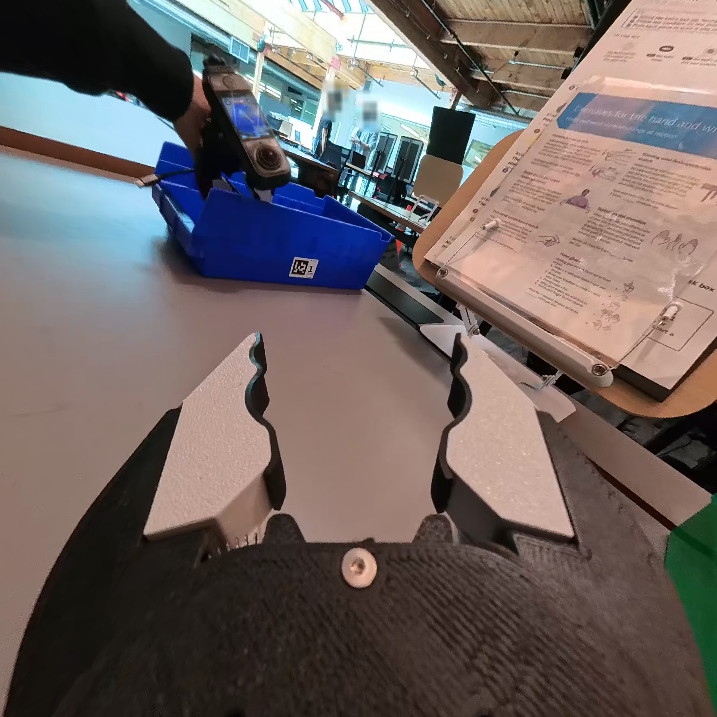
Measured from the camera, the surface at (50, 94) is 79.8cm away.
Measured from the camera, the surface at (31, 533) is 12.7cm away.
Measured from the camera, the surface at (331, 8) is 490.2cm away.
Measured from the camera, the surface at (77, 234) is 33.2cm away.
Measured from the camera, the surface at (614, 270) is 30.7cm away.
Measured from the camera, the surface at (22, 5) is 21.3cm away.
